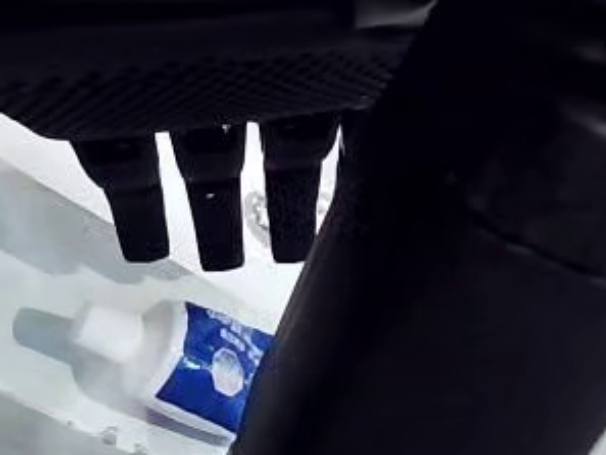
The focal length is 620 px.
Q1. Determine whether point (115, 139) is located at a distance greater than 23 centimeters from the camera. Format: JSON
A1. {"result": false}

